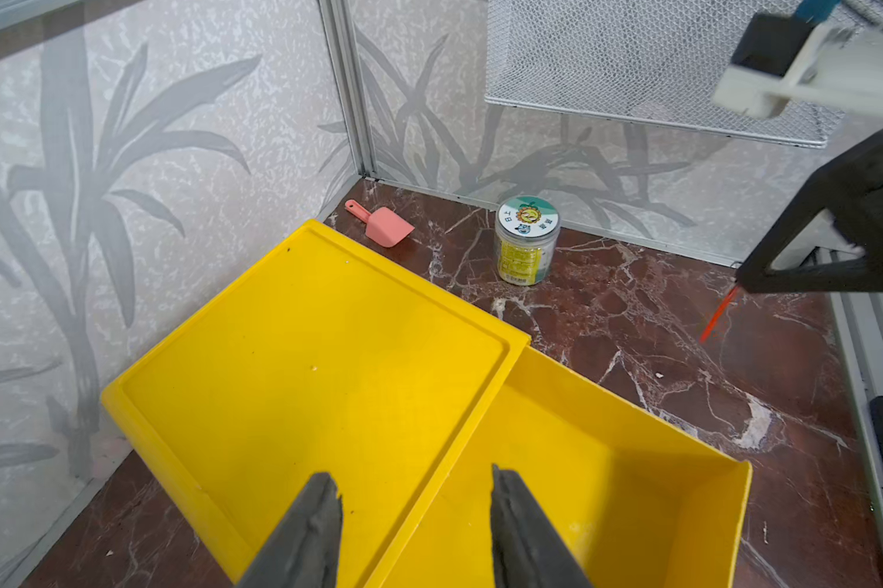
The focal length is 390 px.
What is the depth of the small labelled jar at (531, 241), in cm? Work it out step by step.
Real span: about 7.7 cm
Endpoints: (496, 235), (555, 246)
Apparent span = sqrt((555 - 496)^2 + (246 - 235)^2) = 60 px
Distance = focal length * real span / apparent span = 390 * 7.7 / 60 = 50.0 cm
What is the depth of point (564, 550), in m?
0.067
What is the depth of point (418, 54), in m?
0.622
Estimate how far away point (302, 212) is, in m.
0.691
